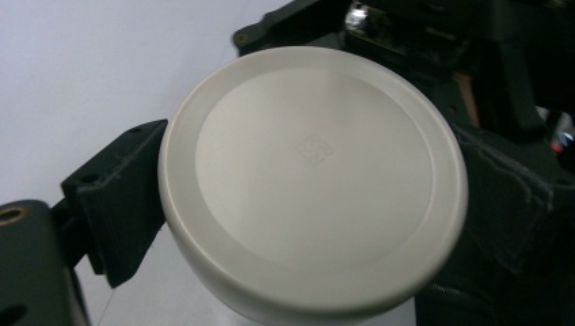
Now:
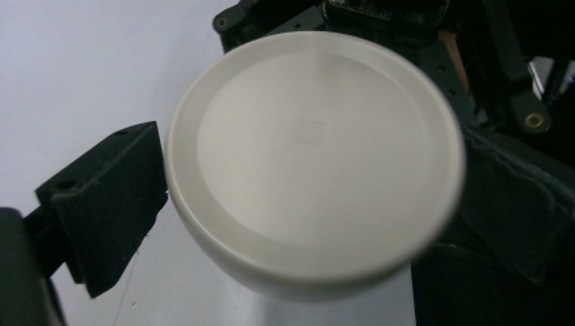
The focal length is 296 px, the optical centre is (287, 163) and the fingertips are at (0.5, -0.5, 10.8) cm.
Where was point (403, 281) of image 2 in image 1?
[406, 320]
